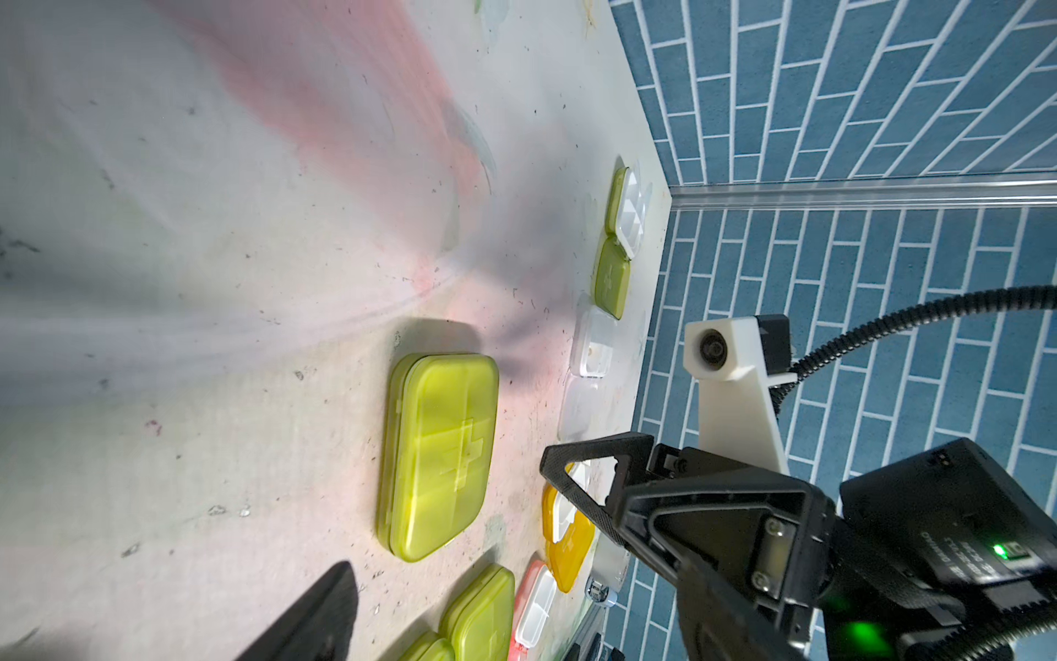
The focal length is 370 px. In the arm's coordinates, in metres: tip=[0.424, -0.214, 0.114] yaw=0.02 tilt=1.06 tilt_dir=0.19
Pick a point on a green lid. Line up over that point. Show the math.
Green lid: pixel (442, 389)
Going straight down, the gripper lands at: (293, 453)
Gap right in the image ≈ 0.064 m
Gap up in the image ≈ 0.005 m
Image right, in the arm's axes = (cos(yaw), sin(yaw)) = (cos(0.02), sin(0.02)) = (1.000, 0.020)
Image up, in the arm's axes = (-sin(yaw), cos(yaw)) = (-0.020, 1.000)
Move = gap right · image right + gap up · image up = 0.064 · (1.000, 0.020) + 0.005 · (-0.020, 1.000) = (0.064, 0.006) m
Target = tip + move = (0.424, -0.214) + (0.064, 0.006) = (0.488, -0.208) m
Length of the move = √(0.064² + 0.006²) = 0.064 m
Already lined up (within 0.02 m)? 0.064 ≥ 0.02, so no
